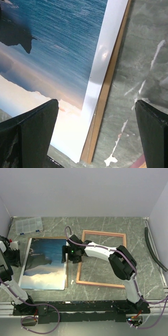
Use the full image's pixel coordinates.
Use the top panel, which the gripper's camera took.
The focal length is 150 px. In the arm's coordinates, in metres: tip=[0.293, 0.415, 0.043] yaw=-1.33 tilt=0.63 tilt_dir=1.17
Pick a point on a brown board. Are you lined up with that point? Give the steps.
Brown board: at (102, 101)
Spot straight below the gripper: (109, 89)
Offset right in the picture ≈ -0.010 m
Offset up in the picture ≈ -0.019 m
Picture right, in the arm's axes = (cos(yaw), sin(yaw)) = (cos(-1.33), sin(-1.33)) = (0.238, -0.971)
Picture up, in the arm's axes = (-sin(yaw), cos(yaw)) = (0.971, 0.238)
Move = offset right × picture right + offset up × picture up = -0.010 × (0.238, -0.971) + (-0.019) × (0.971, 0.238) = (-0.021, 0.005) m
New position = tip + move = (0.293, 0.415) + (-0.021, 0.005) = (0.272, 0.420) m
Distance to move = √((-0.021)² + 0.005²) = 0.022 m
Lined up (within 0.02 m)? 0.022 ≥ 0.02, so no
